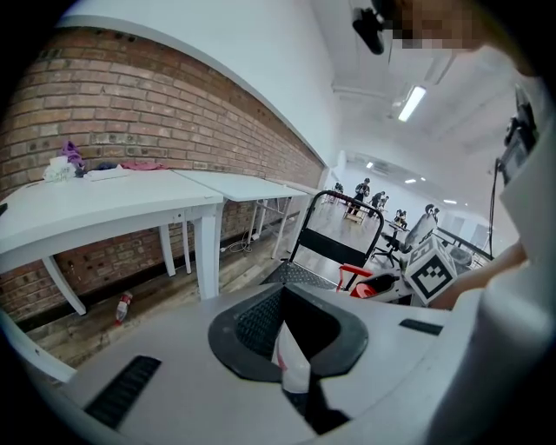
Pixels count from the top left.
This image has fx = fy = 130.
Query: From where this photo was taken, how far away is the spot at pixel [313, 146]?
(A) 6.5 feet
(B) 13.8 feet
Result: A
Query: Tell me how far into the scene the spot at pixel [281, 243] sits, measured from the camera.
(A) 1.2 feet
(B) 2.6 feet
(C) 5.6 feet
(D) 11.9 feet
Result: C
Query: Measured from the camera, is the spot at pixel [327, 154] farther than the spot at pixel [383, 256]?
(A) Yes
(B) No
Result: A
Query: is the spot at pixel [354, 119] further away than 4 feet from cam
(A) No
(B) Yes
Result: B
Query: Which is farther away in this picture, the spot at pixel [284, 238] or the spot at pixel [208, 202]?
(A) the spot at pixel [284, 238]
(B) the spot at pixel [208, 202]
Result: A
